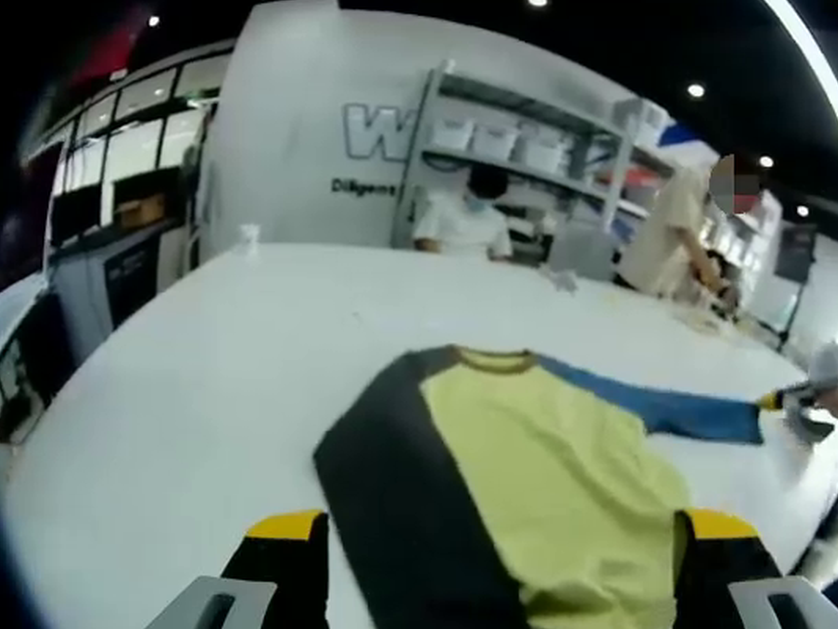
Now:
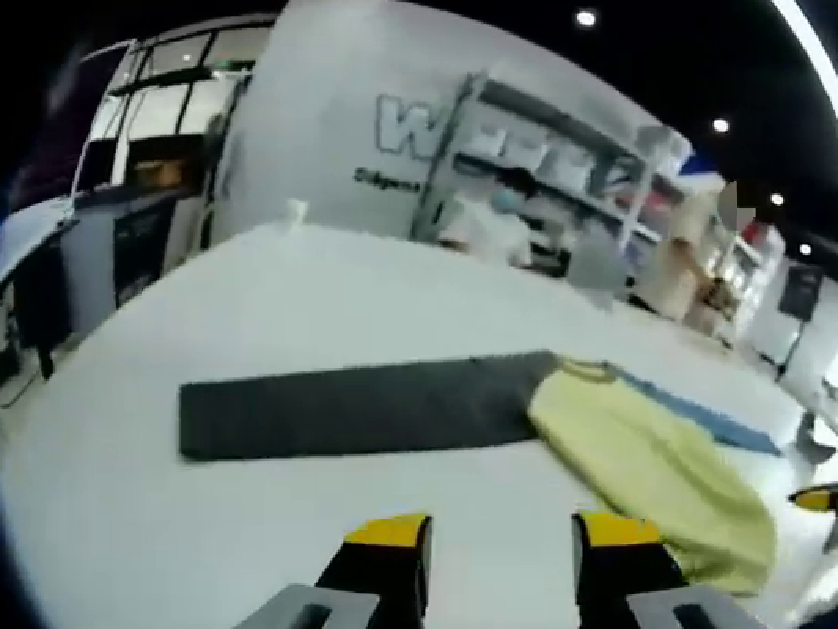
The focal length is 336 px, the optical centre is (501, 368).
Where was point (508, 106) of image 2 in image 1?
[474, 97]
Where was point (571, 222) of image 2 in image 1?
[555, 206]
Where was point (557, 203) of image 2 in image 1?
[538, 188]
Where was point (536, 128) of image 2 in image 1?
[507, 115]
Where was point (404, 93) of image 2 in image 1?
[369, 98]
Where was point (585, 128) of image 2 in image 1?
[554, 110]
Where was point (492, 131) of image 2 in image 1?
[458, 124]
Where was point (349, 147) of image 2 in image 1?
[321, 158]
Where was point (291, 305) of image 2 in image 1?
[216, 333]
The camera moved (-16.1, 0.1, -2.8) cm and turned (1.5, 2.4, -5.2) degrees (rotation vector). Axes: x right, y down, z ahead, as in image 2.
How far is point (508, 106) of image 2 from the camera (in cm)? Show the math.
In image 1: (474, 97)
Lens distortion: too large to triangulate
Depth by eye ≈ 204.9 cm
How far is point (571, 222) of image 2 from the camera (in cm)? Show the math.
In image 1: (555, 206)
Lens distortion: too large to triangulate
Depth by eye ≈ 293.2 cm
